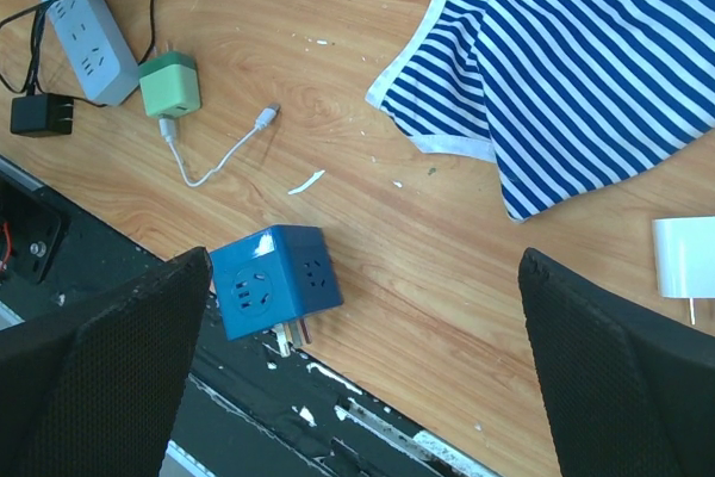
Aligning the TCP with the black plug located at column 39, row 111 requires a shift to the left.
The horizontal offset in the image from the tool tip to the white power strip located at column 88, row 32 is 24.8 centimetres left.
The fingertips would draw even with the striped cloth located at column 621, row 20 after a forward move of 18.3 centimetres.
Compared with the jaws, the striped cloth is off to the right.
